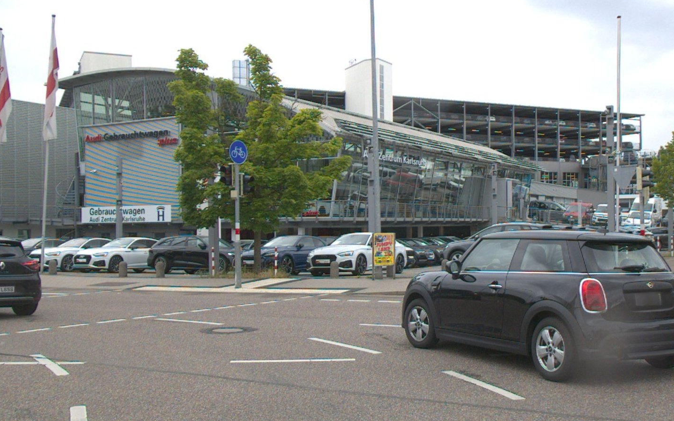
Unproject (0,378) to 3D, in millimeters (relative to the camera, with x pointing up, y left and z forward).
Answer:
(-1622, 3395, 7943)

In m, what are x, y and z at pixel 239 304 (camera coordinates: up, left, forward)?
(-1.87, 2.03, 16.08)

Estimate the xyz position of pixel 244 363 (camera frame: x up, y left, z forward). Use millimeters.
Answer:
(-1612, 1023, 8496)

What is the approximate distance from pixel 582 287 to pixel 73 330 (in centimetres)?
790

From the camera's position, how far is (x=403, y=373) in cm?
777

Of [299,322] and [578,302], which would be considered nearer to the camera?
[578,302]

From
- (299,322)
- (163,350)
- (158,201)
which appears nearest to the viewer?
(163,350)

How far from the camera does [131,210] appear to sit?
50208 millimetres

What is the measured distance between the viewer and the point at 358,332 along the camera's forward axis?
1098 centimetres

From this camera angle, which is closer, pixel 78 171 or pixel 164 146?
pixel 164 146

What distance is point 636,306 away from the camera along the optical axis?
670 centimetres

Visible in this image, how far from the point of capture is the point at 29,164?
64724mm

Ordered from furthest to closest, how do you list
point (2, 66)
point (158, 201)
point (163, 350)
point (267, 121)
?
point (158, 201) → point (2, 66) → point (267, 121) → point (163, 350)

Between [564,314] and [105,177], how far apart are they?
49.6 meters

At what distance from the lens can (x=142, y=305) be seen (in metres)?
16.3

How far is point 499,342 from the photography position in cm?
815

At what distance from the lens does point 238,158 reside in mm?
20301

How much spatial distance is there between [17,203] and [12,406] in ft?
202

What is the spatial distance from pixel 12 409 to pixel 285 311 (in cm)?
784

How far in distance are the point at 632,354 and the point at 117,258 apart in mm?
26033

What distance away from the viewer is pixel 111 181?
5281 cm

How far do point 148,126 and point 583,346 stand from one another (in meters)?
46.9

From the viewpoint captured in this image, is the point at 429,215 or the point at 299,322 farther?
the point at 429,215
